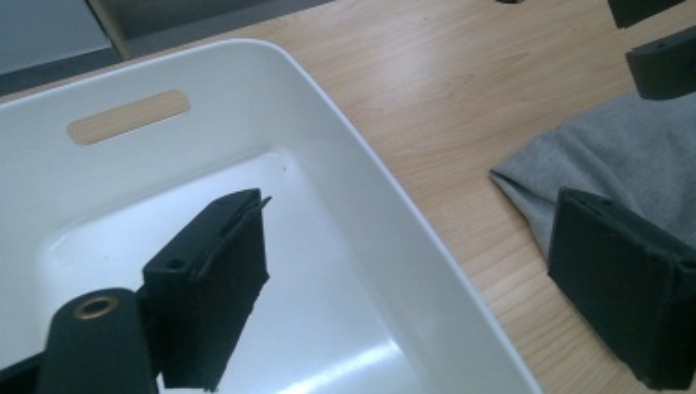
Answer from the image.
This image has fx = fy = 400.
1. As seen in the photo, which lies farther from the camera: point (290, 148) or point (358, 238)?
point (290, 148)
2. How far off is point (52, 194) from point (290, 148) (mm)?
around 158 mm
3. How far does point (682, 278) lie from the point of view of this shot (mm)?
around 59 mm
